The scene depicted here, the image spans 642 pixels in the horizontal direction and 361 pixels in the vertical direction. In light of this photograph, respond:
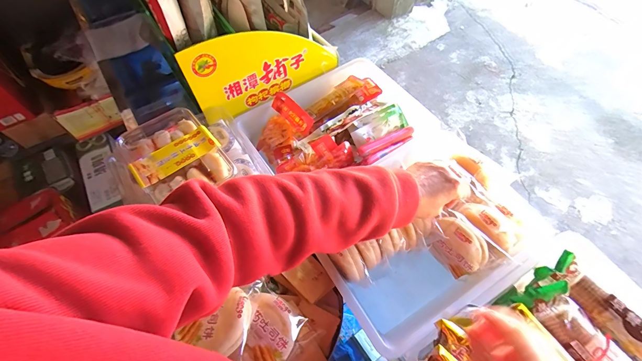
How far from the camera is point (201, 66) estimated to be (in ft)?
1.589

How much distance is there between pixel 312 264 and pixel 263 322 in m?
0.118

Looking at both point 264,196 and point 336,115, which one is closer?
point 264,196

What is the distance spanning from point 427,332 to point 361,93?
0.455 m

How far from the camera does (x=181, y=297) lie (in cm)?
19.7

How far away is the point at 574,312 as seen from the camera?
37.2 centimetres

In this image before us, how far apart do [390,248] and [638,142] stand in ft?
8.561

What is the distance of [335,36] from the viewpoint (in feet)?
8.581

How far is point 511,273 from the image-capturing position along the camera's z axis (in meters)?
0.438

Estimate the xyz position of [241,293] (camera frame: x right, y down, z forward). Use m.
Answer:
(-0.101, 0.144, 0.387)

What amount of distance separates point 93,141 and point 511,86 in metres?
2.682

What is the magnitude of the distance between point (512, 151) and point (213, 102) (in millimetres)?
1975

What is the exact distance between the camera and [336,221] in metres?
0.324

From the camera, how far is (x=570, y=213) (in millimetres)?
1669

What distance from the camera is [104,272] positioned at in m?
0.178

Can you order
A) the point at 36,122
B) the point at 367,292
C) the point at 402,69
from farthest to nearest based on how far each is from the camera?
the point at 402,69 → the point at 36,122 → the point at 367,292

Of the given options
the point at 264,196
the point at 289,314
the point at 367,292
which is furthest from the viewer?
the point at 367,292

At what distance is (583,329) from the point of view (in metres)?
0.362

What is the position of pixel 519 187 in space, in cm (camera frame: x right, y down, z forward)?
(116.4, 4.2, 178.4)

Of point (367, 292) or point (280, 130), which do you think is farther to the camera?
point (280, 130)

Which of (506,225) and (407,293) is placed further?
(407,293)

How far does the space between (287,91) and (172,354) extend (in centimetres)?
53.8

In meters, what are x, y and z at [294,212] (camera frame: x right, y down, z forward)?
(-0.026, 0.031, 0.292)
